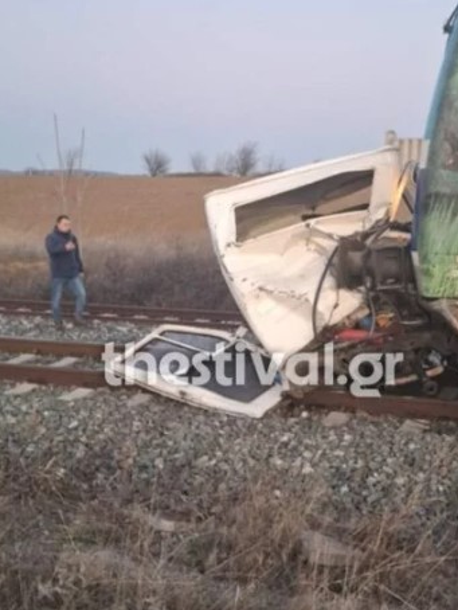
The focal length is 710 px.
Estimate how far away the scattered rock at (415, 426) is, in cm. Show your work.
Endpoints: (400, 425), (430, 427)
Physical size: about 23.7 cm
Size in the image = sqrt((430 - 400)^2 + (427 - 425)^2) = 30 px
Distance = focal length * physical size / size in the image = 710 * 23.7 / 30 = 560.9 cm
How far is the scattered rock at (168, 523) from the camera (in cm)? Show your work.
Endpoints: (134, 513), (194, 529)
Physical size: about 34.8 cm
Size in the image = sqrt((194 - 134)^2 + (529 - 513)^2) = 62 px
Distance = focal length * physical size / size in the image = 710 * 34.8 / 62 = 398.5 cm
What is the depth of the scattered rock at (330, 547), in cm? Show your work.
Endpoints: (300, 542), (351, 562)
Physical size: about 27.3 cm
Size in the image = sqrt((351 - 300)^2 + (562 - 542)^2) = 55 px
Distance = focal length * physical size / size in the image = 710 * 27.3 / 55 = 352.4 cm
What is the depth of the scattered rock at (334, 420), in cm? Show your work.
Endpoints: (321, 419), (350, 419)
Physical size: about 22.7 cm
Size in the image = 350 - 321 = 29 px
Distance = focal length * physical size / size in the image = 710 * 22.7 / 29 = 555.8 cm
